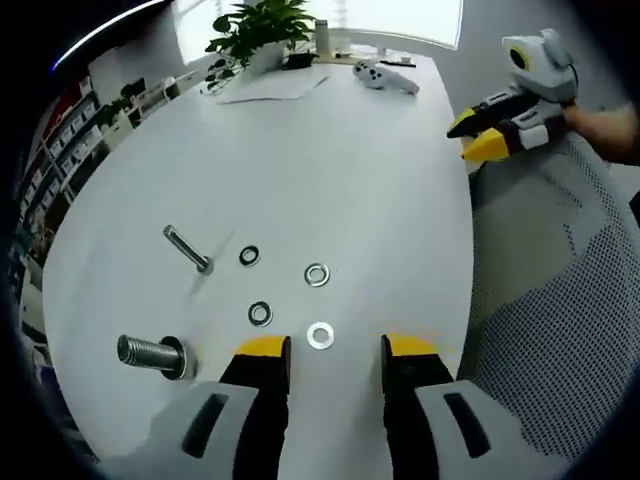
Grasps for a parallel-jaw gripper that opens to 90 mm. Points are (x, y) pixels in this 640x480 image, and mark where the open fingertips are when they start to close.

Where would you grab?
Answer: [[165, 264], [213, 234]]

